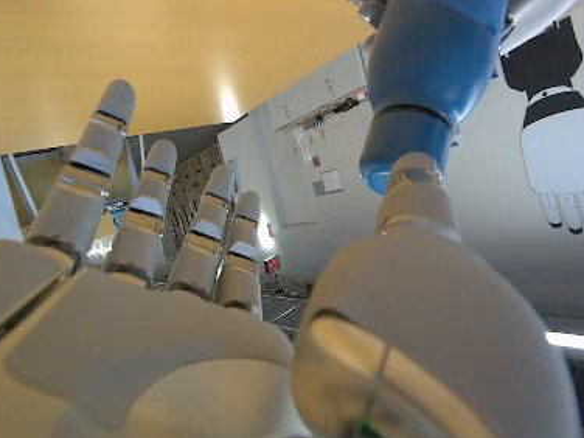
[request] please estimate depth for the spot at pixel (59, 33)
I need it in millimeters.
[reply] Maybe 583mm.
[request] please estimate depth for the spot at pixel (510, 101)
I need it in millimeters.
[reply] Maybe 3401mm.
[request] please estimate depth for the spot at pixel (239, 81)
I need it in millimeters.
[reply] Maybe 1233mm.
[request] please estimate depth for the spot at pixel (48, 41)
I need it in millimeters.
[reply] Maybe 593mm.
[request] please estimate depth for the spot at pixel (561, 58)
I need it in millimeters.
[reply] Maybe 3081mm.
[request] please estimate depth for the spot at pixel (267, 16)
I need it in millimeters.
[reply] Maybe 808mm.
